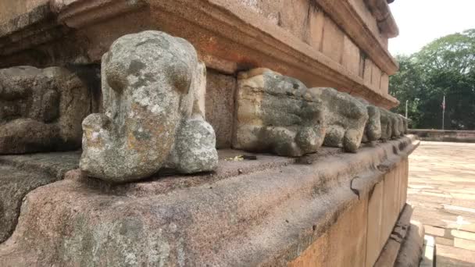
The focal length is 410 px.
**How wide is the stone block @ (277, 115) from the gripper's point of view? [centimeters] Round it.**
35

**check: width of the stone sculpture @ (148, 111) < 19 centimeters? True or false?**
False

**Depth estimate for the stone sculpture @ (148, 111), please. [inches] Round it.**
36

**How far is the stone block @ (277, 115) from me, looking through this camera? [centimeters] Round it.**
144

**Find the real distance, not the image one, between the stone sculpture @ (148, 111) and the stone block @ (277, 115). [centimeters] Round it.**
62

